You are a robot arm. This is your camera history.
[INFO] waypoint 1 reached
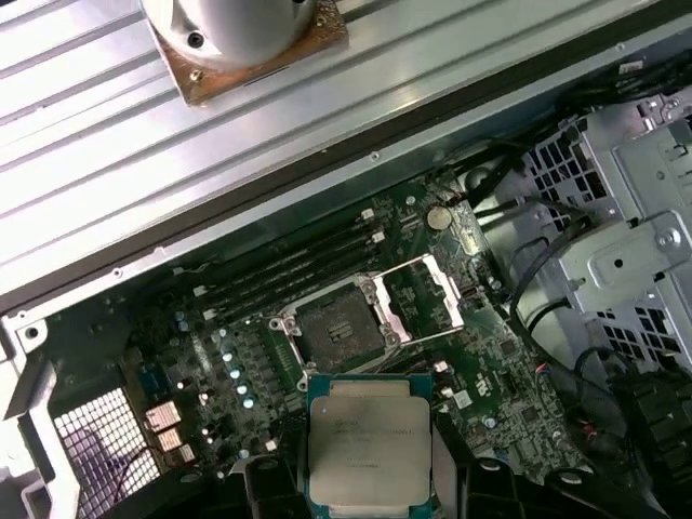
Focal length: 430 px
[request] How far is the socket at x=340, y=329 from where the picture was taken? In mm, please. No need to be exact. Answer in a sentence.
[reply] Judging by eye, the socket at x=340, y=329 is 354 millimetres from the camera.
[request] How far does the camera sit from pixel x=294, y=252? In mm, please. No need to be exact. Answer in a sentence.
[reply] Measured from the camera, pixel x=294, y=252 is 356 millimetres away.
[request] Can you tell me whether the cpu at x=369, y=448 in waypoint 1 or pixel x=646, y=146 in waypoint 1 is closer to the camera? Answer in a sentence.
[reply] Of the two, the cpu at x=369, y=448 in waypoint 1 and pixel x=646, y=146 in waypoint 1, the one nearest the camera is the cpu at x=369, y=448 in waypoint 1.
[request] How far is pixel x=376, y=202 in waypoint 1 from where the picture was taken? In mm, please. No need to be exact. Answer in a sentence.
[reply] Looking through the camera, pixel x=376, y=202 in waypoint 1 is about 361 millimetres away.
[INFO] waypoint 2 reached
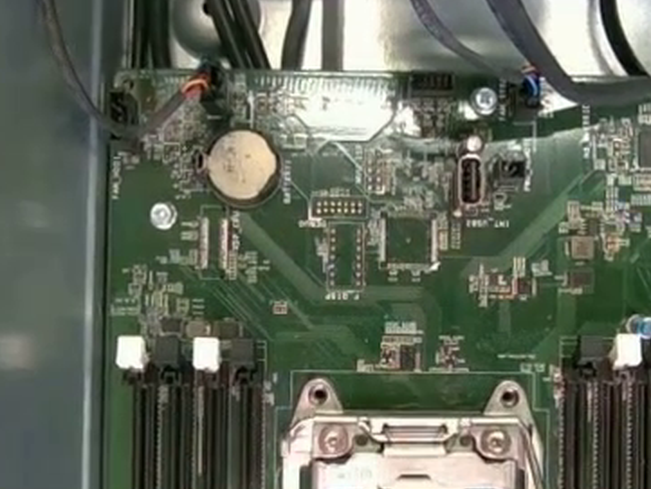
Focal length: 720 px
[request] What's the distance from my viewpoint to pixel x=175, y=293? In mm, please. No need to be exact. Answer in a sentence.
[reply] From where the picture was taken, pixel x=175, y=293 is about 213 millimetres away.
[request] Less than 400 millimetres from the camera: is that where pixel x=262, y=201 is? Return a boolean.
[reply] true
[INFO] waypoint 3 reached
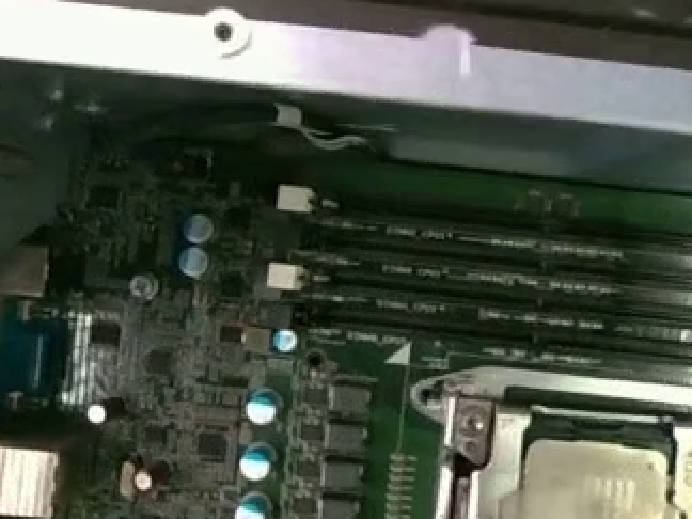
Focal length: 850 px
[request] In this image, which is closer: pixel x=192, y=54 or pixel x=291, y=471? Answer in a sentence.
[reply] Looking at pixel x=192, y=54 and pixel x=291, y=471, the camera sits closer to pixel x=192, y=54.
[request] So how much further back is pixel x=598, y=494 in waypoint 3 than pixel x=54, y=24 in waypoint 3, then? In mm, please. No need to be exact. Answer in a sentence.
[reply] Pixel x=598, y=494 in waypoint 3 is farther from the camera than pixel x=54, y=24 in waypoint 3 by 136 millimetres.
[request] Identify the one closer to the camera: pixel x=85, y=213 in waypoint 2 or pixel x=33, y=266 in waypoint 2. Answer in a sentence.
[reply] In the comparison between pixel x=85, y=213 in waypoint 2 and pixel x=33, y=266 in waypoint 2, the closer to the camera is pixel x=33, y=266 in waypoint 2.
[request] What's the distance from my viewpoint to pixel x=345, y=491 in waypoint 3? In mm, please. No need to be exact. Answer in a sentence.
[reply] In camera coordinates, pixel x=345, y=491 in waypoint 3 has a depth of 236 millimetres.
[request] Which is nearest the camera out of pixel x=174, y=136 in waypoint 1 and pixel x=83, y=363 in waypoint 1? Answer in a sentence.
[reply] Of pixel x=174, y=136 in waypoint 1 and pixel x=83, y=363 in waypoint 1, the one in front from the camera's view is pixel x=83, y=363 in waypoint 1.
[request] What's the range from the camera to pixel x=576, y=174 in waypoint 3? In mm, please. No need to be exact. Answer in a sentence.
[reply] Relative to the camera, pixel x=576, y=174 in waypoint 3 sits at a depth of 225 millimetres.
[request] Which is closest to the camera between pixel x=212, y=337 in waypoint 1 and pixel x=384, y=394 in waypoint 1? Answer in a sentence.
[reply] Comparing how far pixel x=212, y=337 in waypoint 1 and pixel x=384, y=394 in waypoint 1 are from the camera, the nearer is pixel x=384, y=394 in waypoint 1.
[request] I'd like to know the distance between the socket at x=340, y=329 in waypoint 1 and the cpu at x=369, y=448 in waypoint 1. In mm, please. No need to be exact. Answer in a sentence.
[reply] The cpu at x=369, y=448 in waypoint 1 lies at a distance from the socket at x=340, y=329 in waypoint 1 of about 205 millimetres.
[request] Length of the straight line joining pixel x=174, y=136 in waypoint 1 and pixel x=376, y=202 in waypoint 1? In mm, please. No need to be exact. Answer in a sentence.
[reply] The straight-line distance between pixel x=174, y=136 in waypoint 1 and pixel x=376, y=202 in waypoint 1 is 190 millimetres.
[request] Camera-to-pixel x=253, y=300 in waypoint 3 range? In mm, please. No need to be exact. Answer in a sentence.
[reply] Pixel x=253, y=300 in waypoint 3 appears at a camera distance of 238 millimetres.
